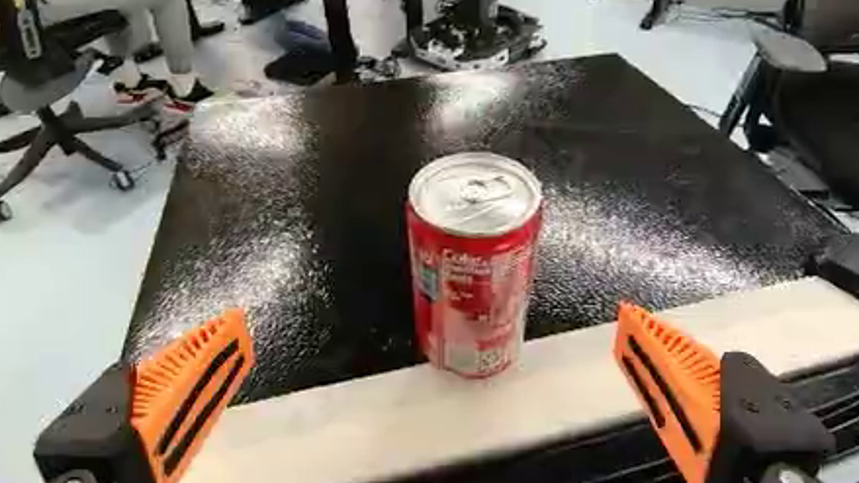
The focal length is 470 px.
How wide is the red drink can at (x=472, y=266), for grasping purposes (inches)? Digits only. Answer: 2.0
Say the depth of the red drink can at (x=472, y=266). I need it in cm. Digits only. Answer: 18.3
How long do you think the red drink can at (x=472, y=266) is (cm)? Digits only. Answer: 11.1
